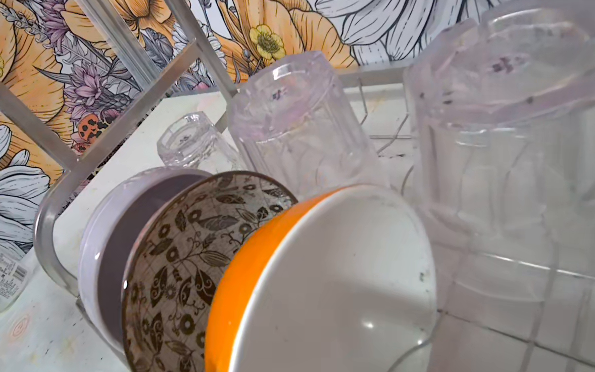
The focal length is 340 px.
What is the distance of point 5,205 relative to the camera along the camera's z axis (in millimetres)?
564

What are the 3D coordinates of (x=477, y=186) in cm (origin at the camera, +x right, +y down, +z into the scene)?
(6.7, 0.1, 14.3)

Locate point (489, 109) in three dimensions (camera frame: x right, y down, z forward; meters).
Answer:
(0.060, -0.022, 0.123)

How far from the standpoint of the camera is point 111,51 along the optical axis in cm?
70.1

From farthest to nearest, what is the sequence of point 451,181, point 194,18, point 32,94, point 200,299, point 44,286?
point 32,94 > point 44,286 > point 194,18 > point 200,299 > point 451,181

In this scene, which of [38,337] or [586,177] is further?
[38,337]

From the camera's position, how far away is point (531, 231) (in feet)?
0.470

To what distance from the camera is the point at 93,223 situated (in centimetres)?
16.8

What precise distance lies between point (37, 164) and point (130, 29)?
325 millimetres

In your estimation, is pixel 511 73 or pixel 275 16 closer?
pixel 511 73

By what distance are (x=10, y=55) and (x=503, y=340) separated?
786 millimetres

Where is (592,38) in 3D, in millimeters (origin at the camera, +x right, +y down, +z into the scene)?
(87, -41, 122)

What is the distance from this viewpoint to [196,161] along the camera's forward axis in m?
0.254

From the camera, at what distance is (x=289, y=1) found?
47.5 cm

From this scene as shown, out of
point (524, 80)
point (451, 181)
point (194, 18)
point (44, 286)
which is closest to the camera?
point (524, 80)

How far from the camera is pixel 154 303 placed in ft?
0.578

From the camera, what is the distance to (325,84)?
0.179 m

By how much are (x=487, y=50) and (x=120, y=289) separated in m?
0.189

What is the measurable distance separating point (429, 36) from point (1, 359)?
0.648m

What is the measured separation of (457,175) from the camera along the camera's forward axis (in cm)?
14.6

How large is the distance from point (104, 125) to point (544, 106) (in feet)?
2.540

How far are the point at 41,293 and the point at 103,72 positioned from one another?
0.457 m
